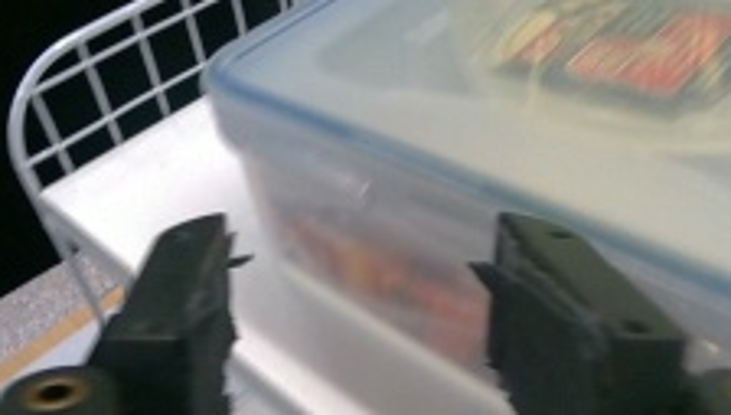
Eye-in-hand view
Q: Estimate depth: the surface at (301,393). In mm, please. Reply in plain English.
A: From the look of it, the surface at (301,393) is 186 millimeters from the camera.
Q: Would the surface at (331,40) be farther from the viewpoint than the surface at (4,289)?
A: no
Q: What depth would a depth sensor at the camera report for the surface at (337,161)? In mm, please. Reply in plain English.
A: The camera is separated from the surface at (337,161) by 162 millimeters.
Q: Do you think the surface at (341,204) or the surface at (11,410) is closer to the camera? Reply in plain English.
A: Looking at the surface at (341,204) and the surface at (11,410), the camera sits closer to the surface at (11,410).
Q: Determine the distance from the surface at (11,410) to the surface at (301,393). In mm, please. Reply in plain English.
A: Measured point to point, the surface at (11,410) and the surface at (301,393) are 128 millimeters apart.
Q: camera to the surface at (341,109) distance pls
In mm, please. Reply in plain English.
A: The camera is separated from the surface at (341,109) by 167 millimeters.
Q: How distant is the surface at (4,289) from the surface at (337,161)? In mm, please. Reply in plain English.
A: The segment joining the surface at (337,161) and the surface at (4,289) has a length of 1381 millimeters.
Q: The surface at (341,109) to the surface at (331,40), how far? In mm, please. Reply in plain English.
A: The direct distance between the surface at (341,109) and the surface at (331,40) works out to 34 millimeters.
